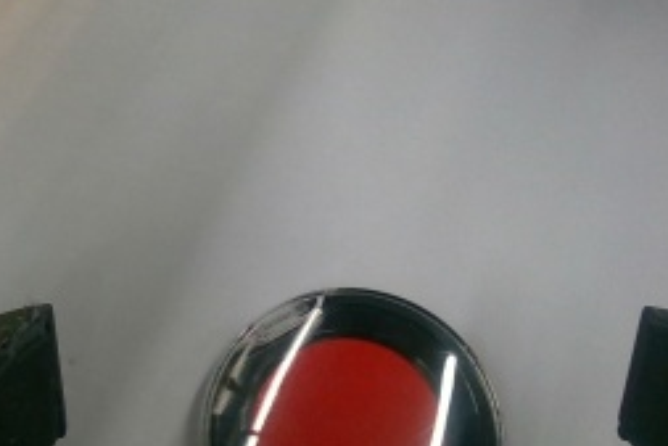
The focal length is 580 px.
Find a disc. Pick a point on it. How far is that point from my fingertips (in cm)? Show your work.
Where the fingertips would meet: at (339, 326), depth: about 11.4 cm
Disc: at (352, 439), depth: about 11.8 cm
Ahead = object depth - fingertip depth = 11.8 - 11.4 = 0.4 cm
Right of the fingertips: about 0.3 cm
Down from the fingertips: about 2.4 cm
Straight-line distance = sqrt(ahead^2 + right^2 + down^2) = sqrt(0.4^2 + 0.3^2 + 2.4^2) = 2.5 cm
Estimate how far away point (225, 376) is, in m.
0.124
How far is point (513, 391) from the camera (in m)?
0.131
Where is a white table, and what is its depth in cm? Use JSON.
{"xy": [468, 130], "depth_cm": 16.1}
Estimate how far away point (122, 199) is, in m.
0.154
